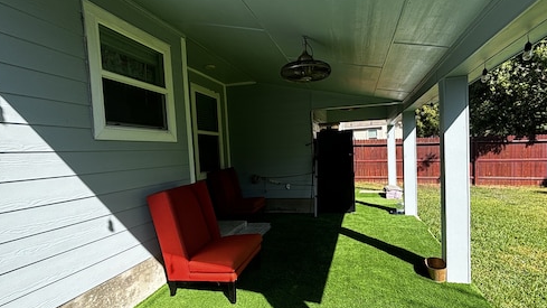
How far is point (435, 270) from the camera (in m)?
3.107
